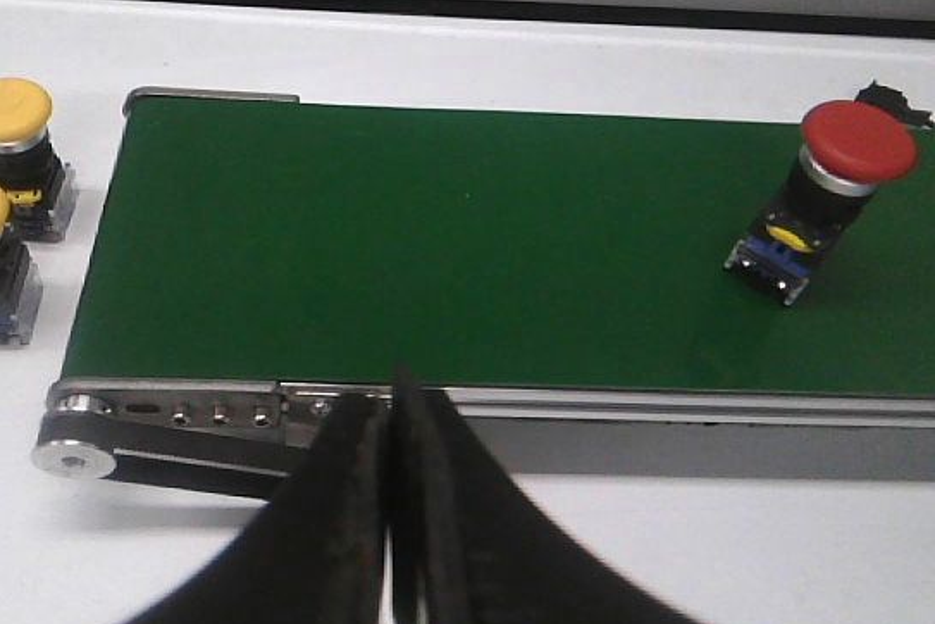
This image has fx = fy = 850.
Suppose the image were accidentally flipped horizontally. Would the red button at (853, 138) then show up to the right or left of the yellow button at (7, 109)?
Left
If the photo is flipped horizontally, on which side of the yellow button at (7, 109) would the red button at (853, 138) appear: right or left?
Left
